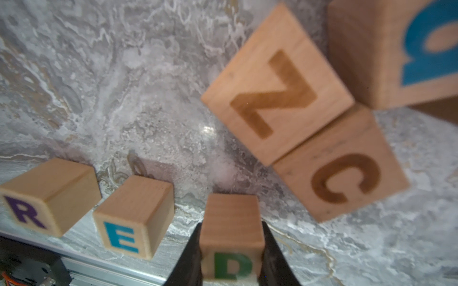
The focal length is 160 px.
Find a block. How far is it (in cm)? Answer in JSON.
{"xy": [277, 93], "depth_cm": 4.2}
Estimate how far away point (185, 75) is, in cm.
7.3
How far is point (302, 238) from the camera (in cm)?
10.6
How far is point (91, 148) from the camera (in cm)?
10.2
